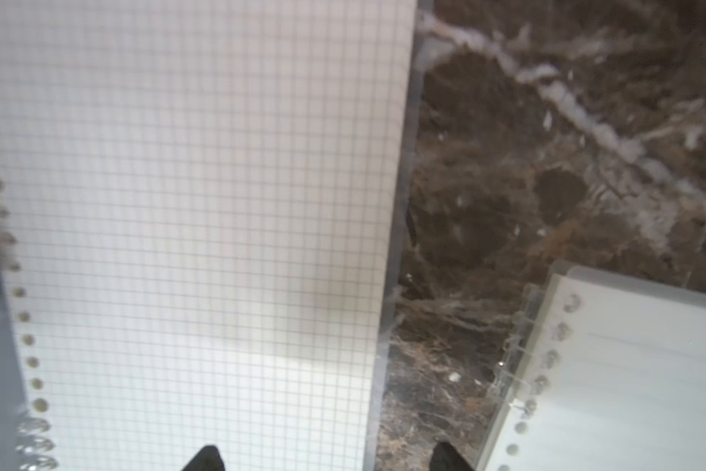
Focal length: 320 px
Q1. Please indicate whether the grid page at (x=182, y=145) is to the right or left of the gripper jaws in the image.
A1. Left

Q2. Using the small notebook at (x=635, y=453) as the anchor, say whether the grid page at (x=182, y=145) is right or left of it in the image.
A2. Left

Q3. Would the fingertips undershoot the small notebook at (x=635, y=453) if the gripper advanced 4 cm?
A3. No

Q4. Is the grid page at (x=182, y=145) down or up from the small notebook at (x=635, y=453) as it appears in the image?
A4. Up

